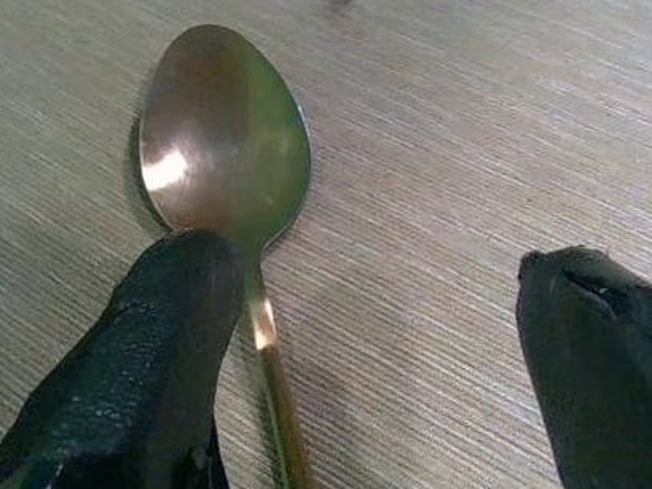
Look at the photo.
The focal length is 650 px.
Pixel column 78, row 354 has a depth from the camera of seven centimetres.
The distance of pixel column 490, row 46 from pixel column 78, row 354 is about fifteen centimetres.
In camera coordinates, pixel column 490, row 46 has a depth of nineteen centimetres.
